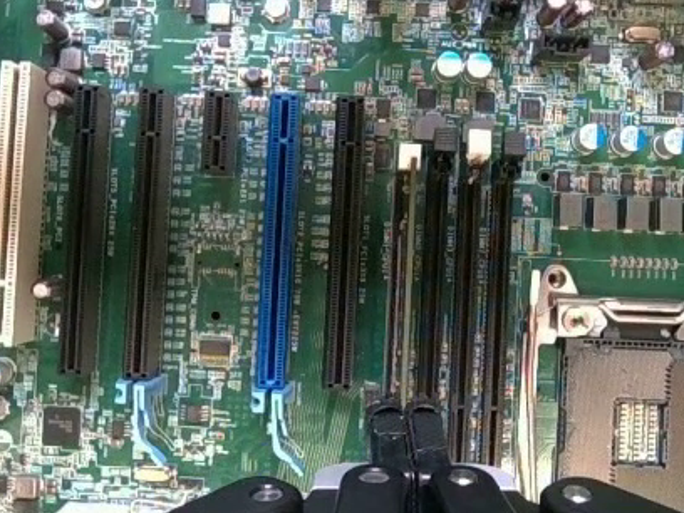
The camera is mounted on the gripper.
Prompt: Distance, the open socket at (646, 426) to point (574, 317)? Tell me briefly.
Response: About 0.042m apart.

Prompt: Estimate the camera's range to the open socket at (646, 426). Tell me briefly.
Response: 0.208m, roughly.

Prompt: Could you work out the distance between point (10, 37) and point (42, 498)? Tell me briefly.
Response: I get 0.149m.

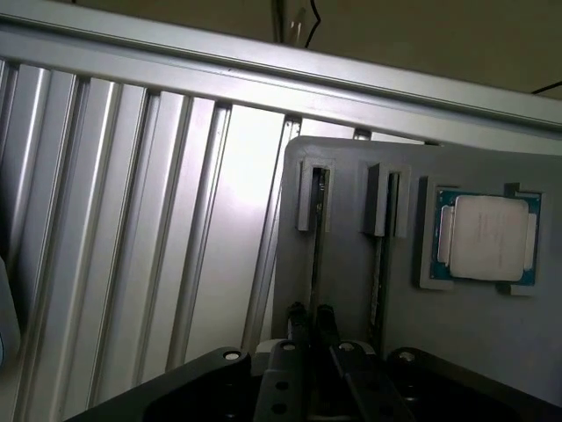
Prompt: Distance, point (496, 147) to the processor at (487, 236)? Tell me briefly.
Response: About 0.054m apart.

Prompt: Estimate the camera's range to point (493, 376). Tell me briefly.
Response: 0.184m, roughly.

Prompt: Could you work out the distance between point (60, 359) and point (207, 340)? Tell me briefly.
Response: I get 0.082m.

